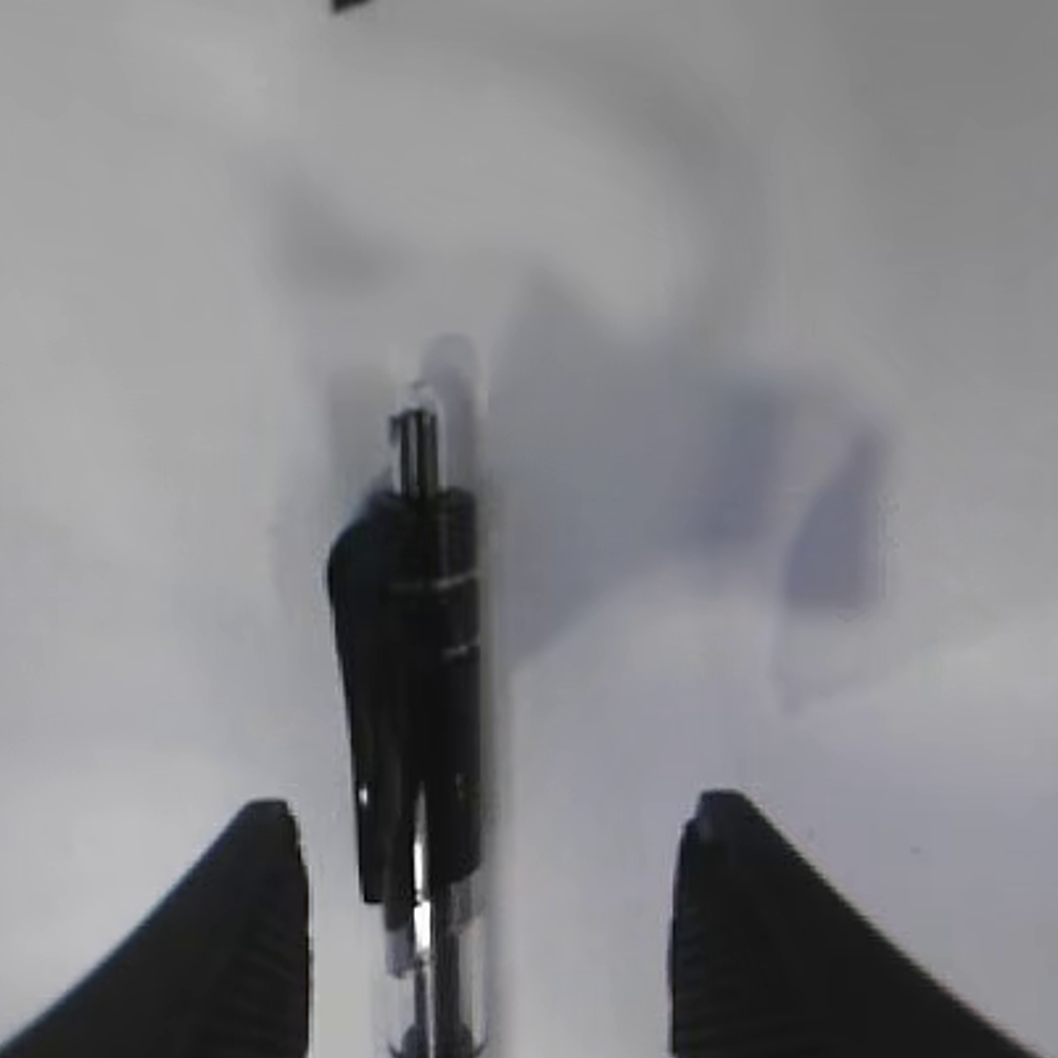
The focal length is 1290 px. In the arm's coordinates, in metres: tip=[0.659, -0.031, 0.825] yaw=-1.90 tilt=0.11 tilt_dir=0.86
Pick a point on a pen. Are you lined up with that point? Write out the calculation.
Pen: at (428, 774)
Spot straight below the gripper: (496, 716)
Offset right in the picture ~ -0.007 m
Offset up in the picture ~ -0.004 m
Picture right, in the arm's axes = (cos(yaw), sin(yaw)) = (cos(-1.90), sin(-1.90)) = (-0.323, -0.946)
Picture up, in the arm's axes = (-sin(yaw), cos(yaw)) = (0.946, -0.323)
Move = offset right * picture right + offset up * picture up = -0.007 * (-0.323, -0.946) + (-0.004) * (0.946, -0.323) = (-0.002, 0.008) m
Goal = tip + move = (0.659, -0.031) + (-0.002, 0.008) = (0.657, -0.023) m
Distance to move = sqrt((-0.002)**2 + 0.008**2) = 0.008 m
Lined up (within 0.02 m)? 0.008 < 0.02, so yes
